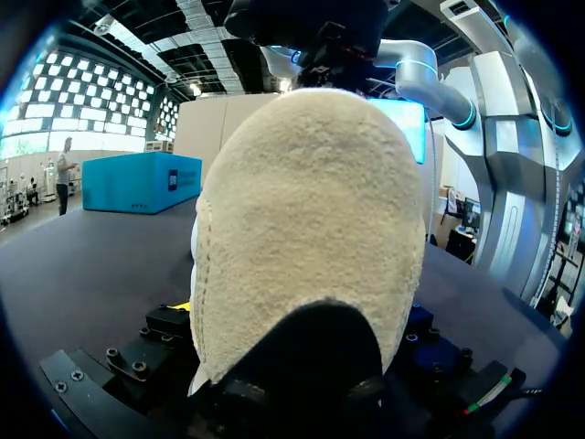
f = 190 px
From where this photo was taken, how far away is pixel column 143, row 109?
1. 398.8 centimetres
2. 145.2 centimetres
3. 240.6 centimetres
1
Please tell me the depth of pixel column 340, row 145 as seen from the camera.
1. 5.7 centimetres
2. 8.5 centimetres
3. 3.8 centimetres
1
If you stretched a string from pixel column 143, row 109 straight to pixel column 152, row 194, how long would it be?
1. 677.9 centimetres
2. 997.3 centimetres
1
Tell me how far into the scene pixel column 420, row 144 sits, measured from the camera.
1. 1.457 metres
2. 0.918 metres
1
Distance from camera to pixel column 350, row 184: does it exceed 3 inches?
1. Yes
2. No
2
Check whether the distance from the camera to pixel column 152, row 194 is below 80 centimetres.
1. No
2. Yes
2
